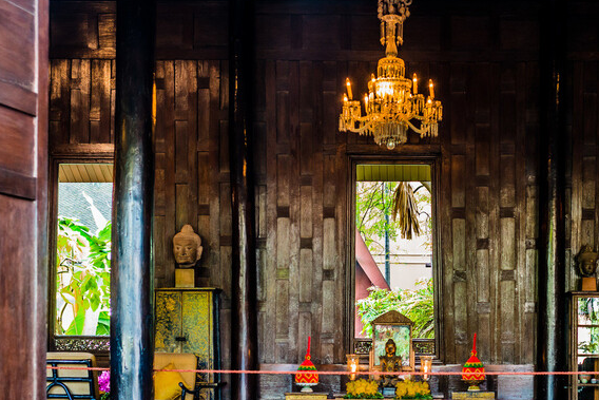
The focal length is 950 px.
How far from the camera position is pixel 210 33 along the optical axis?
11026 millimetres

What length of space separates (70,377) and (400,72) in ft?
12.1

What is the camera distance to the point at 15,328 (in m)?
4.23

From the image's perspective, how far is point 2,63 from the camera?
4.24 m

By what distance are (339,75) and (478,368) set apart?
13.1 feet

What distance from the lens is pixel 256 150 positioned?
426 inches

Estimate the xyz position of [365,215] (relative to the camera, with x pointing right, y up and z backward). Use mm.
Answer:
(744, -178, -10684)

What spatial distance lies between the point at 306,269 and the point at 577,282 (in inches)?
118

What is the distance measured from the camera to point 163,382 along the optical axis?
31.6 ft

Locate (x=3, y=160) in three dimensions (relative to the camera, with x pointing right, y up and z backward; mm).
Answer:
(-1255, 163, -4198)

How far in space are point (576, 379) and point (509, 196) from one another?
7.29 ft

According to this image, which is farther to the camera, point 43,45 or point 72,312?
point 72,312

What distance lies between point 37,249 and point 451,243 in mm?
6749

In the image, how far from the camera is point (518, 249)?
10417 mm

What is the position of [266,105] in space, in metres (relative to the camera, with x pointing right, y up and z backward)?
(-0.37, 1.07, -10.88)

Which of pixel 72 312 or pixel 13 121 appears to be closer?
pixel 13 121

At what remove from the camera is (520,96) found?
10.6 metres

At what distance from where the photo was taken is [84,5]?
11185 mm

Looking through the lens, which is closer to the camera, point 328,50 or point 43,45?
point 43,45

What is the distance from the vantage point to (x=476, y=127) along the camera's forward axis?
10.6 meters

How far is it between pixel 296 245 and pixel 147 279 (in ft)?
12.4
